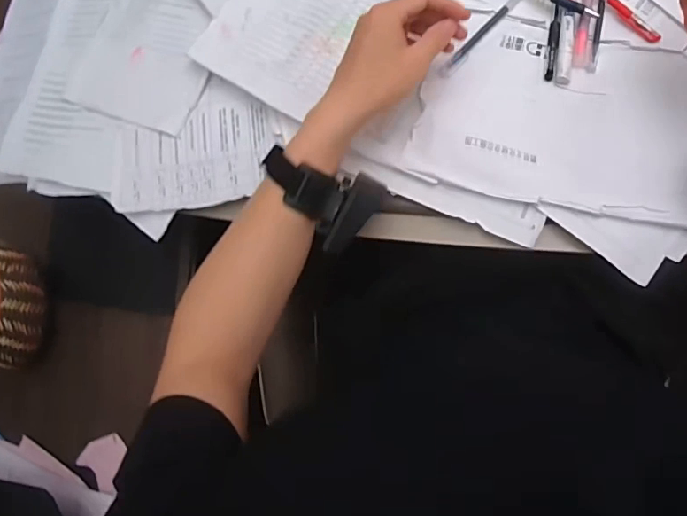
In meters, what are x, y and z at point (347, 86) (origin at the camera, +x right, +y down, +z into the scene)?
(0.001, -0.130, 0.403)

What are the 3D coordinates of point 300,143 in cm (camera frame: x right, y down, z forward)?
(-3.4, -8.5, 40.3)

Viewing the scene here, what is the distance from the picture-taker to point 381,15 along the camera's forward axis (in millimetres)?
398

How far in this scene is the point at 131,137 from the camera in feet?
1.74

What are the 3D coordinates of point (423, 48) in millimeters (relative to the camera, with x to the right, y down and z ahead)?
(62, -169, 414)

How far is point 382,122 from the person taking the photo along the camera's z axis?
1.573 ft

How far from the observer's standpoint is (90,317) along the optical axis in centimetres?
64.6

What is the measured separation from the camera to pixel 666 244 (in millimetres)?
416

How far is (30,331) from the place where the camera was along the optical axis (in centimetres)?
60.3

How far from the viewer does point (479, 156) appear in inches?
18.06

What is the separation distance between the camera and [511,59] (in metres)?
0.47

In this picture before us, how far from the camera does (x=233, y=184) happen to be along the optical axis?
1.672ft
